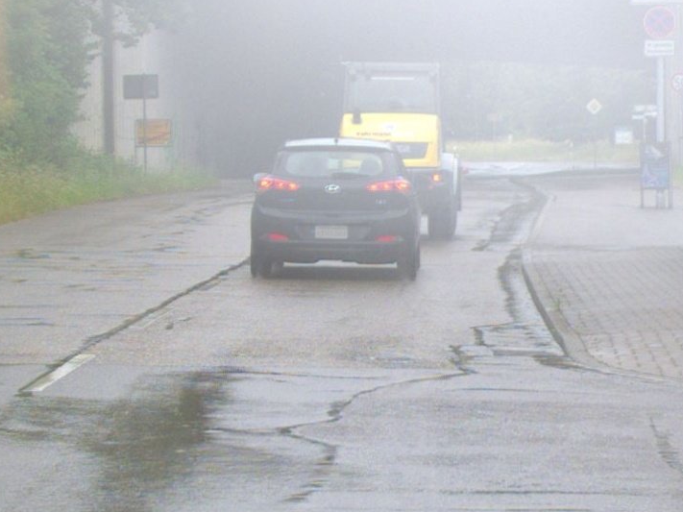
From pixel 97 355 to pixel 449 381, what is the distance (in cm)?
250

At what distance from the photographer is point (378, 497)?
44.1ft

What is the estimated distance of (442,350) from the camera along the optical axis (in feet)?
75.0

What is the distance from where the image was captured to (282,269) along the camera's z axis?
33.4 meters

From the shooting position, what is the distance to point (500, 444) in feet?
52.2

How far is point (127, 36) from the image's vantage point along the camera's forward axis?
74.4 meters

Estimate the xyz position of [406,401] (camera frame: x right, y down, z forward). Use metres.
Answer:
(0.36, 0.79, 17.99)

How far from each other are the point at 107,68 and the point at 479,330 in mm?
48545

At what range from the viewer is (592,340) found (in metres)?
23.4

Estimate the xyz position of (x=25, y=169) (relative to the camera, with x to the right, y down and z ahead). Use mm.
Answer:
(-5312, -1442, 55224)

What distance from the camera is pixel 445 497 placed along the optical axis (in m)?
13.6

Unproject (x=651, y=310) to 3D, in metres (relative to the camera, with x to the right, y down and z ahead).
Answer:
(2.46, 0.43, 26.11)

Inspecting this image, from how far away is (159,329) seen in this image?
953 inches

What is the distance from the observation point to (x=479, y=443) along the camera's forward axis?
51.9ft
